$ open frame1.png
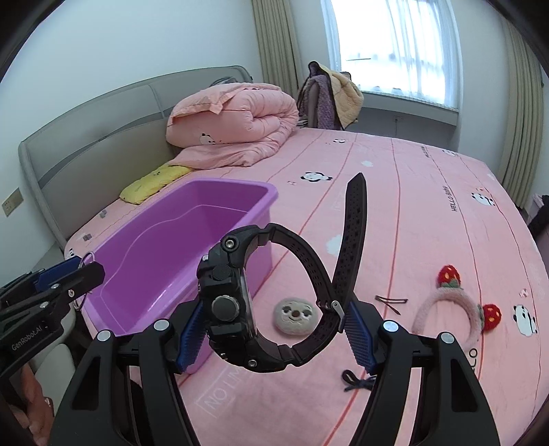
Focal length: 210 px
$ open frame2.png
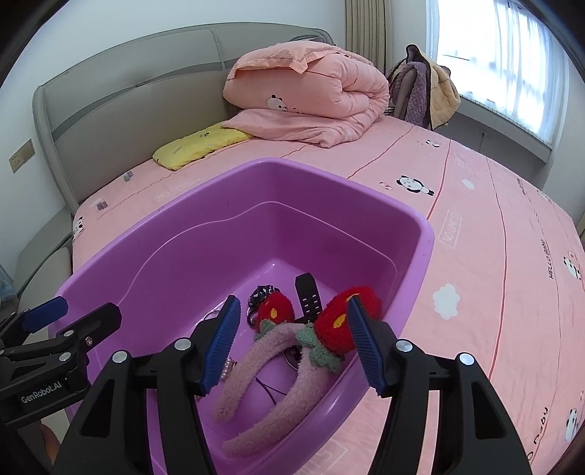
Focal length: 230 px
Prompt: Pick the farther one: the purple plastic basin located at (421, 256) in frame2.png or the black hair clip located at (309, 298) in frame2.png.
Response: The black hair clip.

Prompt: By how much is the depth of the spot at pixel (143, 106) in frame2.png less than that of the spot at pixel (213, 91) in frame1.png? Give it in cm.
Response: 15.8cm.

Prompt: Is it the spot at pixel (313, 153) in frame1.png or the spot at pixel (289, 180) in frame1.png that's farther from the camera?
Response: The spot at pixel (313, 153) in frame1.png.

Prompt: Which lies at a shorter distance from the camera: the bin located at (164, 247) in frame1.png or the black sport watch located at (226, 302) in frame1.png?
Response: The black sport watch.

